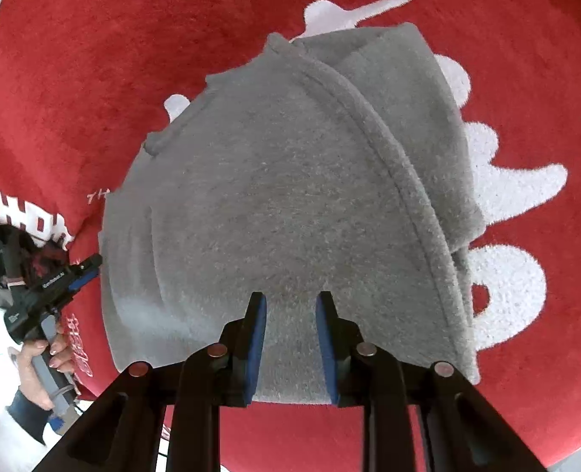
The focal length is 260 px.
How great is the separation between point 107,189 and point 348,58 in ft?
1.23

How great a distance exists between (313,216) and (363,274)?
0.04m

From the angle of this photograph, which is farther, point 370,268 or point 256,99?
point 256,99

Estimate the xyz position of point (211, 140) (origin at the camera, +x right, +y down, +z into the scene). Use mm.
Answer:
(-67, -80, 200)

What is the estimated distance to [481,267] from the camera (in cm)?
11.3

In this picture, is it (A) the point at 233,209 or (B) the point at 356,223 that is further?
(A) the point at 233,209

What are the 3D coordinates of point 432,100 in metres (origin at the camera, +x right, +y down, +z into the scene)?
(0.081, -0.077, 0.116)

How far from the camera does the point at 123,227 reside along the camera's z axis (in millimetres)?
263

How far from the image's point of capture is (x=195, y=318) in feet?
0.59

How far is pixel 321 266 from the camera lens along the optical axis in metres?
0.14

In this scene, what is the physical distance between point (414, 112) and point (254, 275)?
136 millimetres

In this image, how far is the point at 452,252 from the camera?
0.360 ft

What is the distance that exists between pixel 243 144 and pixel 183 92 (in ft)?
0.36

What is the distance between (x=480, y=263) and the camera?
113 millimetres

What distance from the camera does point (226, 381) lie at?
0.232ft

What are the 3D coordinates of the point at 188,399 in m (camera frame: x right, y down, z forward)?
(-0.027, 0.044, 0.056)

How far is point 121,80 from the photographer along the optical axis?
0.17 meters

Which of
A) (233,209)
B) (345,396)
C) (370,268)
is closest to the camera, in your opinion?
(345,396)

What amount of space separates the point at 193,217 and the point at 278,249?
8.4cm

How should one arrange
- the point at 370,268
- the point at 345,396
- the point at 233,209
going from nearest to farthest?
the point at 345,396, the point at 370,268, the point at 233,209

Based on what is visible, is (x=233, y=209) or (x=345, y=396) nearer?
(x=345, y=396)

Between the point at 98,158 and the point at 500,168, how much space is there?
16.13 inches

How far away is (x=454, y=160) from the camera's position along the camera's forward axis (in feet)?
0.35
